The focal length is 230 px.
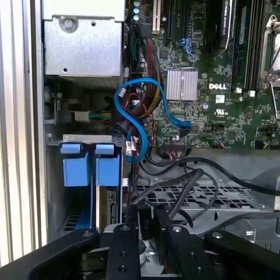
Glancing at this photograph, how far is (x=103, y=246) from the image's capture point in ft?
0.336

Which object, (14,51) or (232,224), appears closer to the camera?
(232,224)

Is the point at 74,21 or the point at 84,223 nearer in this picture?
the point at 74,21

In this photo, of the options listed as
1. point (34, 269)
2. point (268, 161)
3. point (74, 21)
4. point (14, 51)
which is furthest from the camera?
point (268, 161)

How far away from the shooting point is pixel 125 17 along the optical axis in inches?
7.43

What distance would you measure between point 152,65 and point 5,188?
0.956 ft

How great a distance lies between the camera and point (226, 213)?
0.288 meters

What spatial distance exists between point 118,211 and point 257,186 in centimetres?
19.9

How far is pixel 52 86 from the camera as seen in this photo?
20.8 centimetres

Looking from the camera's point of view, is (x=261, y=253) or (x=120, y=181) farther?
(x=120, y=181)

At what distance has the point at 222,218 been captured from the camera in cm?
28.8

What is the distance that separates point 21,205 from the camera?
0.355 meters

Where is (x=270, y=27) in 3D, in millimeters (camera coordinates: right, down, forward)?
(186, -161, 342)

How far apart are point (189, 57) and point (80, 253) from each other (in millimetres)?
308

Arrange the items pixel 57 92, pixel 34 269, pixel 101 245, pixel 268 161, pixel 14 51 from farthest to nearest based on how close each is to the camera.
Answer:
pixel 268 161 → pixel 14 51 → pixel 57 92 → pixel 101 245 → pixel 34 269

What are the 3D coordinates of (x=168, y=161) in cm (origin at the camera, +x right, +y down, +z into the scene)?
(4.2, 3.2, 34.5)

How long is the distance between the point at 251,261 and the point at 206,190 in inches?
10.72

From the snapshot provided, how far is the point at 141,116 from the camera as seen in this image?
29.1cm

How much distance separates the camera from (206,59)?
13.37 inches

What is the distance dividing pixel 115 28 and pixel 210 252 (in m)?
0.171

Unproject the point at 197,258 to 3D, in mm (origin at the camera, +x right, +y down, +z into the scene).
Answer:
(20, 42, 82)

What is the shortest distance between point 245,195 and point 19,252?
0.365 metres

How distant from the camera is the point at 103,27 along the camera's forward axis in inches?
7.30
